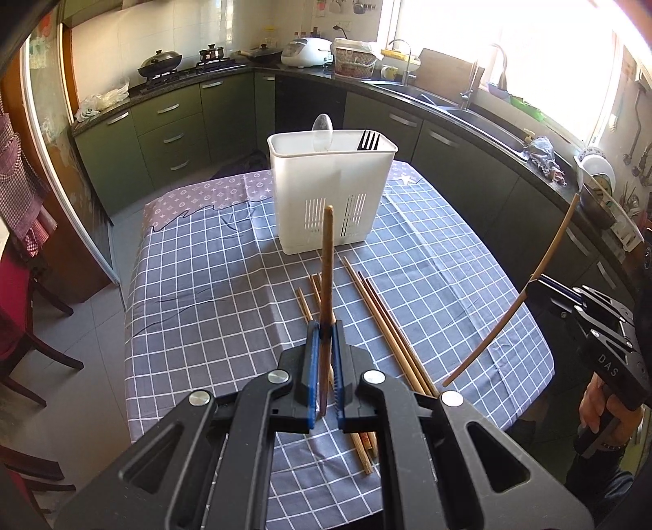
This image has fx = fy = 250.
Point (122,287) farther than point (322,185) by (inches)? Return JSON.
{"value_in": 30.6}
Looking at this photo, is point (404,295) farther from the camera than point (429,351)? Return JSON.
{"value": true}
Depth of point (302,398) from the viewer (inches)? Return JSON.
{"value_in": 2.9}
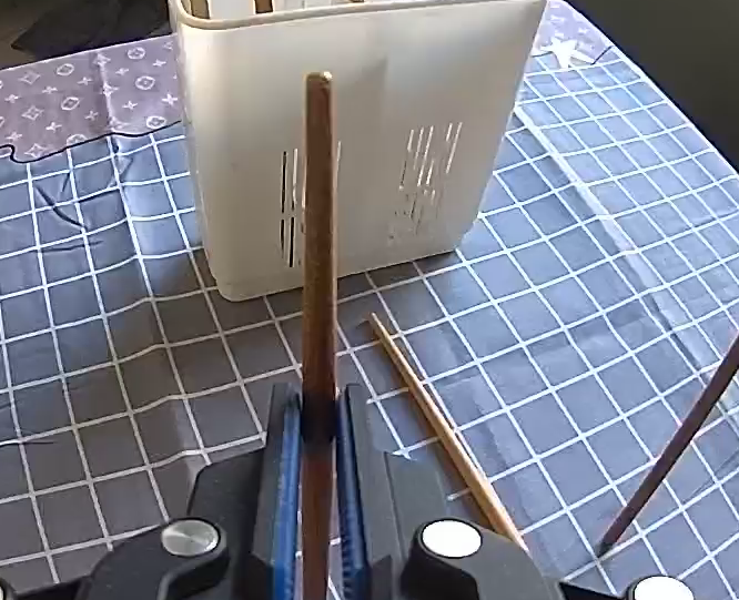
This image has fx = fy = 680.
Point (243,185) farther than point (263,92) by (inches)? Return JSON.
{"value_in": 1.4}
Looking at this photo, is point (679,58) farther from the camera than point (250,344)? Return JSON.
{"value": true}
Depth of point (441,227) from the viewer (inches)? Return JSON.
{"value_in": 13.2}
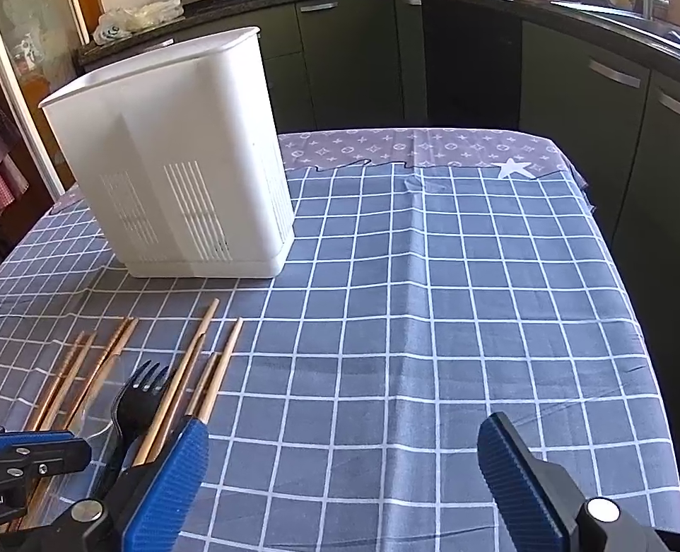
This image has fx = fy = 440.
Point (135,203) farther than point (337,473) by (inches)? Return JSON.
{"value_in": 3.0}
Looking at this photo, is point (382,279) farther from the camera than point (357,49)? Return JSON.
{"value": false}
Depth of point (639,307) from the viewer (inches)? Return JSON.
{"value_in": 28.3}
